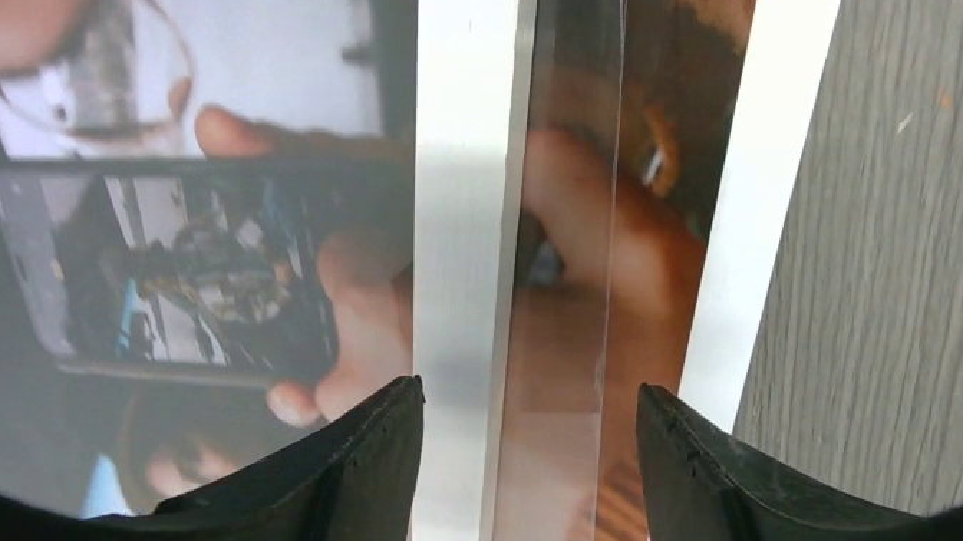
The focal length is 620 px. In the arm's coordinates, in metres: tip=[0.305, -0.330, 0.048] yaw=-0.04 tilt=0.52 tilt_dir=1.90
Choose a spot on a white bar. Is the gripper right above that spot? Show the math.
White bar: pixel (764, 124)
Where the gripper would land: (546, 350)
Error right in the image ≈ 0.050 m
Error up in the image ≈ 0.061 m
Image right, in the arm's axes = (cos(yaw), sin(yaw)) = (cos(-0.04), sin(-0.04)) = (0.999, -0.040)
Image up, in the arm's axes = (-sin(yaw), cos(yaw)) = (0.040, 0.999)
Move = error right · image right + error up · image up = 0.050 · (0.999, -0.040) + 0.061 · (0.040, 0.999) = (0.052, 0.059) m
New position = tip + move = (0.305, -0.330) + (0.052, 0.059) = (0.357, -0.271) m
Length of the move = √(0.052² + 0.059²) = 0.079 m
Lined up (within 0.02 m)? 0.079 ≥ 0.02, so no
